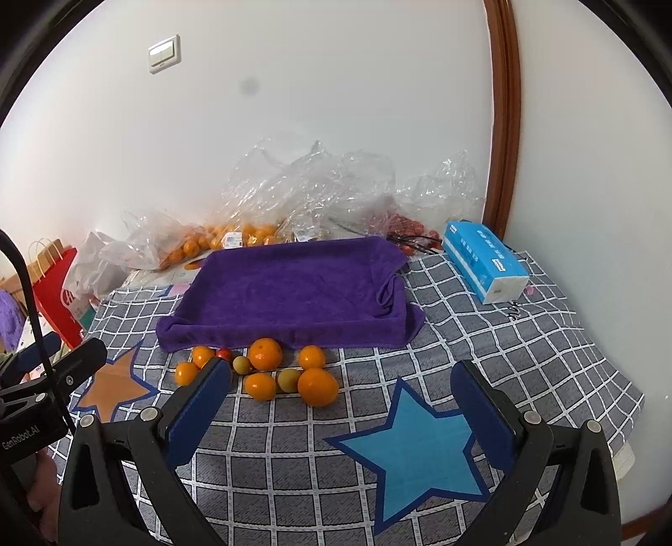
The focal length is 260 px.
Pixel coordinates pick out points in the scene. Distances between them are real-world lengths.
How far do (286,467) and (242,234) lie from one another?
0.44 m

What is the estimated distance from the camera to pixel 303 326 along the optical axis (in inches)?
12.02

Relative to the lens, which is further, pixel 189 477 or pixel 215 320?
pixel 215 320

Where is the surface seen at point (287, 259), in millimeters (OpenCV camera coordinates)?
(-99, -50, 469)

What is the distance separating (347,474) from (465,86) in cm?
73.9

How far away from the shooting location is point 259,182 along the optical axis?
48.8 centimetres

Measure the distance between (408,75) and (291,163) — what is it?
336 millimetres

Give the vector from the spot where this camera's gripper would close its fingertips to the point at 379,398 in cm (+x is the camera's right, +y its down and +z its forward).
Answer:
(4.1, 8.5, 13.2)

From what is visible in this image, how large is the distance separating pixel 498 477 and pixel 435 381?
13.5 centimetres

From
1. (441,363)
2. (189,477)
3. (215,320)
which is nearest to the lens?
(189,477)

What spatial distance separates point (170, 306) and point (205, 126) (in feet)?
1.32

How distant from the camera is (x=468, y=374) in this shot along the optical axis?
0.09m

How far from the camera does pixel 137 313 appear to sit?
386 mm

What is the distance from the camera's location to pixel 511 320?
0.31 m

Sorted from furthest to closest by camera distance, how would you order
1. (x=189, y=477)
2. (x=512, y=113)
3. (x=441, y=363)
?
(x=512, y=113), (x=441, y=363), (x=189, y=477)

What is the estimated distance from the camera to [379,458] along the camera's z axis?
202 mm

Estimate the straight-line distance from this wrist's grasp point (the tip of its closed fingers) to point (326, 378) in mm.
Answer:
135

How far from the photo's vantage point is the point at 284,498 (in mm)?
173

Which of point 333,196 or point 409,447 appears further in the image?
point 333,196

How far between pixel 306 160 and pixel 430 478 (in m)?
0.57

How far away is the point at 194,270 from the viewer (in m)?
0.48

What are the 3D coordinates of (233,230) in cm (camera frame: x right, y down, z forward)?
(-23.4, -12.2, 52.2)

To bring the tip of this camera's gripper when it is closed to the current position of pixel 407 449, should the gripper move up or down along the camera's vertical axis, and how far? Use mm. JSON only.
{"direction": "down", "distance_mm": 119}

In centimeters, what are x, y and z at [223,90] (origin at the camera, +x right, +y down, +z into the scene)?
(-25.5, -42.4, 39.9)

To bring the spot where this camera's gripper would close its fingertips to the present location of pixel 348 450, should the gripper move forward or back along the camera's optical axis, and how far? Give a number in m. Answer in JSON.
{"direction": "forward", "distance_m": 0.081}

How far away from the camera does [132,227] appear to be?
0.38m

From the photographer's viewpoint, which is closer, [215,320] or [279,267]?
[215,320]
